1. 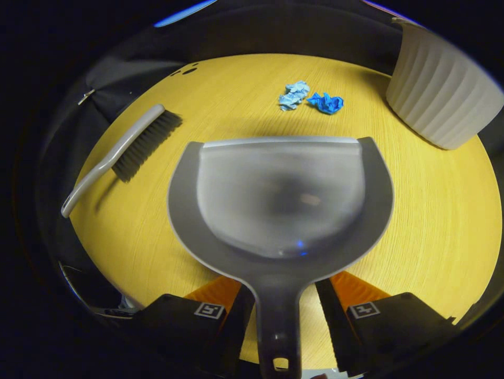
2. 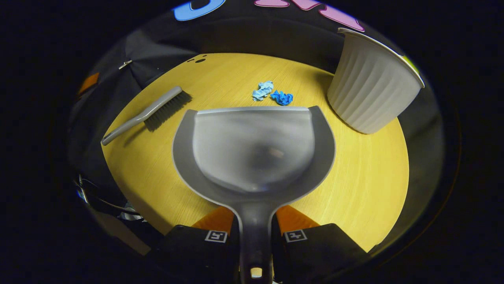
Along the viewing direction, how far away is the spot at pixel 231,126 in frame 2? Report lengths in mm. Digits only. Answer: 185
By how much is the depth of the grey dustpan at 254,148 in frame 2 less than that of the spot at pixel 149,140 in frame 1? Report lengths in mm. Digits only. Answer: 40
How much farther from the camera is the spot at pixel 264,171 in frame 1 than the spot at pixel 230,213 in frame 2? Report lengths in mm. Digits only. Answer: 70
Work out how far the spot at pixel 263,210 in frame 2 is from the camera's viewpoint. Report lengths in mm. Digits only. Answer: 106
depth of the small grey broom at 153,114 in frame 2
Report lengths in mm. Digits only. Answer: 211
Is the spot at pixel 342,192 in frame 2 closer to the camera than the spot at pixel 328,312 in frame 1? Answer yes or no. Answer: No
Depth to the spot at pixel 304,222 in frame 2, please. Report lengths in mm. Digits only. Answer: 81
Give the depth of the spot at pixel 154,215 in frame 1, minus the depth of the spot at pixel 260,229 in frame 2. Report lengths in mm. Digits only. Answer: 100
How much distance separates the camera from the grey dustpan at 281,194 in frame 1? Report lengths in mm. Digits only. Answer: 163
